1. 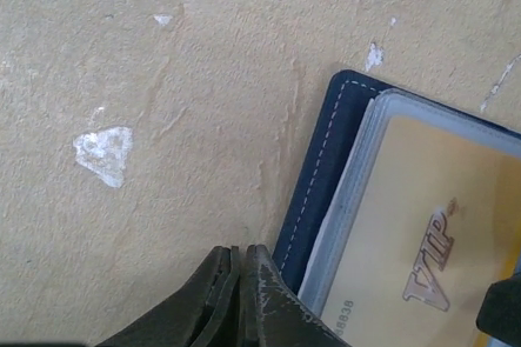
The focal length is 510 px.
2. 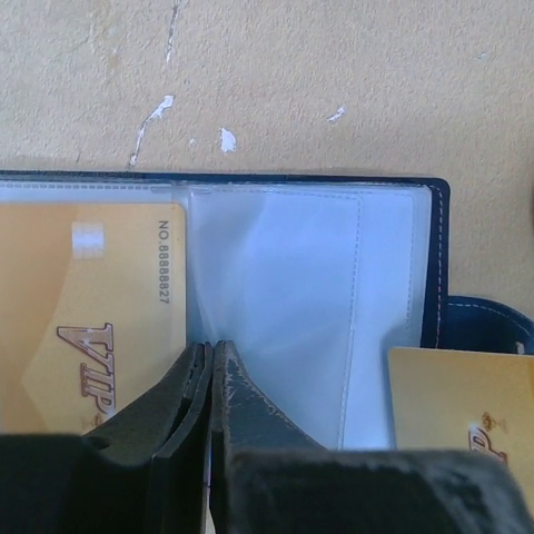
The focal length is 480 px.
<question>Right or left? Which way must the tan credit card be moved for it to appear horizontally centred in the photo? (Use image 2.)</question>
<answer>Left</answer>
